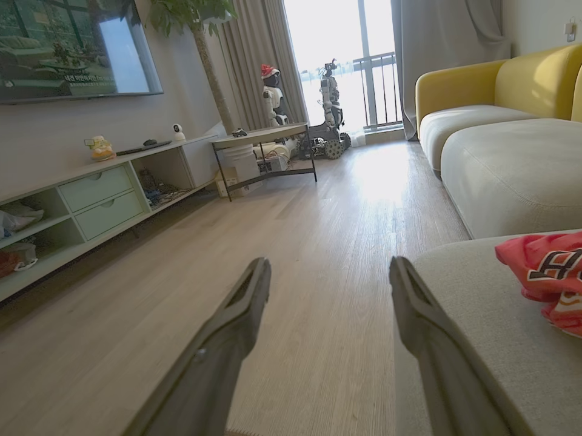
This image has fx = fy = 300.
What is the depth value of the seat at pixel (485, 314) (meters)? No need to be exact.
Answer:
0.31 m
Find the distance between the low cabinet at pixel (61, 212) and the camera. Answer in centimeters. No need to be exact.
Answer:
159 cm
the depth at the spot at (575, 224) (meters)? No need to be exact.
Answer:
0.52 m
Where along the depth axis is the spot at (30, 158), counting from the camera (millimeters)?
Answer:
1767 mm
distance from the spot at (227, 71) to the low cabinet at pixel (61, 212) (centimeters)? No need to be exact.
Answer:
270 cm
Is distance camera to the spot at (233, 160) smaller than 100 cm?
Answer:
No
